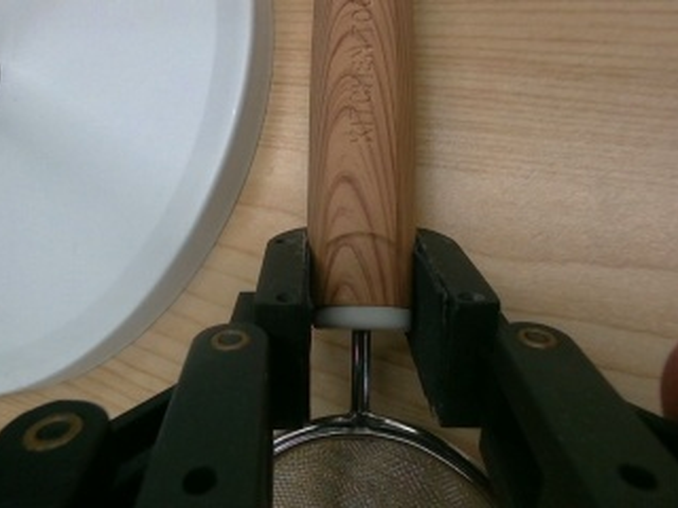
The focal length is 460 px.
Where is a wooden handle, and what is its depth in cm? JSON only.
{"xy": [361, 227], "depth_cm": 8.6}
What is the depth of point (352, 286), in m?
0.086
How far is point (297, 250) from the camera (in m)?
0.092
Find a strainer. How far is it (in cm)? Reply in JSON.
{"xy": [352, 445], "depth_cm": 8.6}
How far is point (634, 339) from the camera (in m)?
0.095
